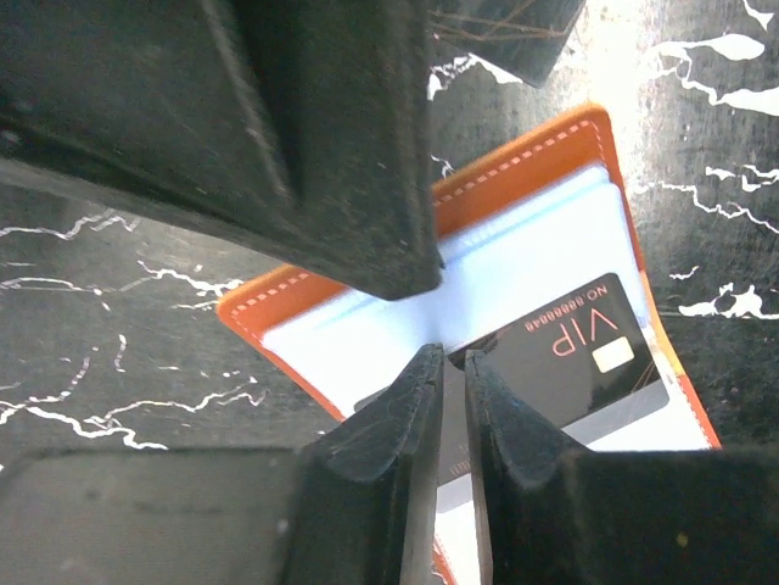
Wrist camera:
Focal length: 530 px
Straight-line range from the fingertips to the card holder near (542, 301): 1.2 in.
